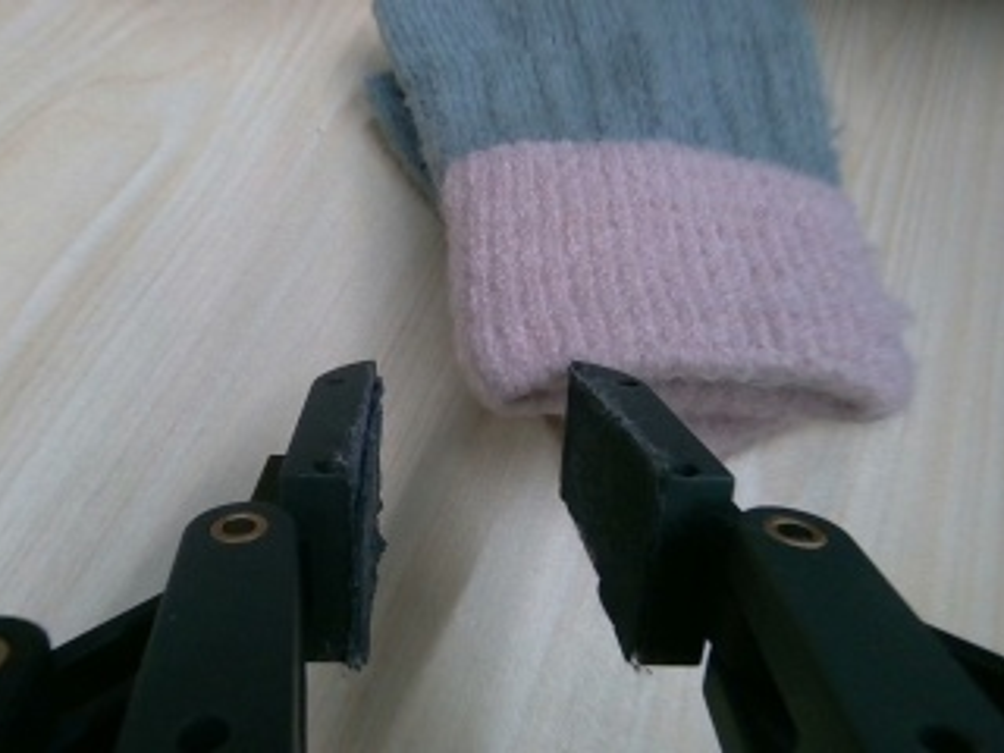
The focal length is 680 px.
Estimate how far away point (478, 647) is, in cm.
12.7
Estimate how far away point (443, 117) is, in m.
0.150
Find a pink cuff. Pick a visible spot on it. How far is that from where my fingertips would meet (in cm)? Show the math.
Where the fingertips would meet: pixel (472, 422), depth ≈ 11.4 cm
Pink cuff: pixel (660, 258), depth ≈ 13.1 cm
Forward = object depth − fingertip depth = 13.1 − 11.4 = 1.7 cm
Right of the fingertips ≈ 3.8 cm
Down from the fingertips ≈ -3.0 cm
Total distance = √(forward² + right² + down²) = √(1.7² + 3.8² + (-3.0)²) = 5.1 cm
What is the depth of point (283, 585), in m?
0.062
